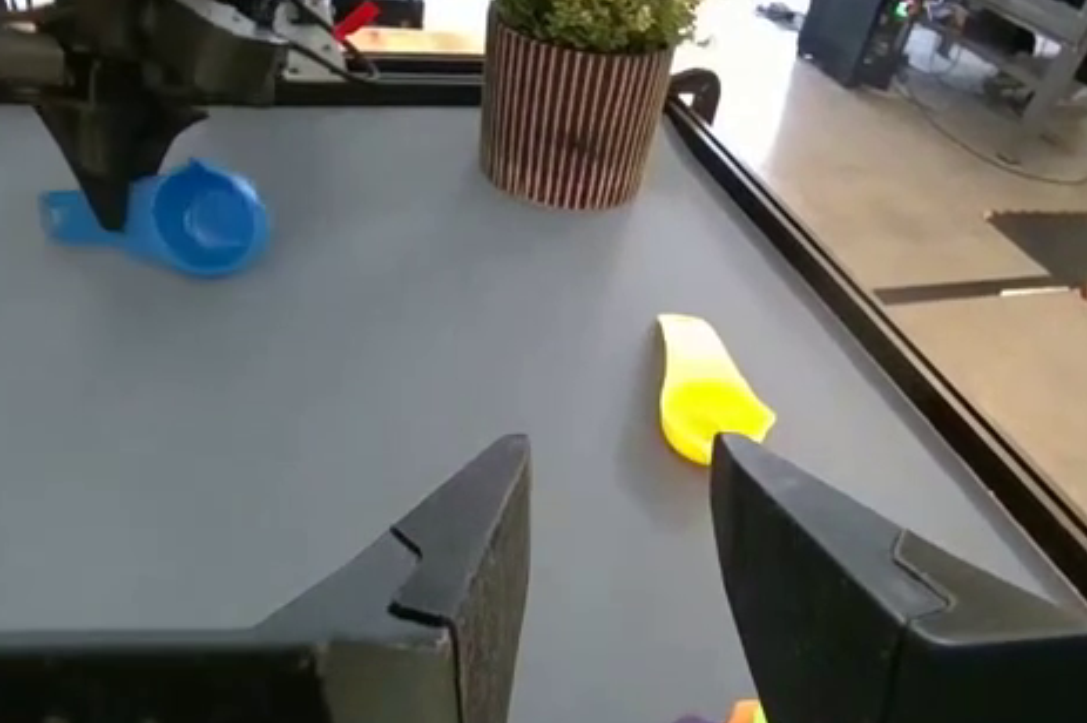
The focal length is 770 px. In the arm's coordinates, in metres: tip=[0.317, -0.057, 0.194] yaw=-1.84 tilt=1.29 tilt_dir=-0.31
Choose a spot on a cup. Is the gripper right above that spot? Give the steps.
Cup: at (200, 219)
Where the gripper would land: below the image
Error right in the image: about -0.196 m
Error up in the image: about 0.316 m
Image right, in the arm's axes = (cos(yaw), sin(yaw)) = (cos(-1.84), sin(-1.84)) = (-0.266, -0.964)
Image up, in the arm's axes = (-sin(yaw), cos(yaw)) = (0.964, -0.266)
Move = error right * image right + error up * image up = -0.196 * (-0.266, -0.964) + 0.316 * (0.964, -0.266) = (0.357, 0.105) m
Target = tip + move = (0.317, -0.057) + (0.357, 0.105) = (0.674, 0.048) m
Distance to move = sqrt(0.357^2 + 0.105^2) = 0.372 m
Lined up (within 0.02 m)? 0.372 >= 0.02, so no
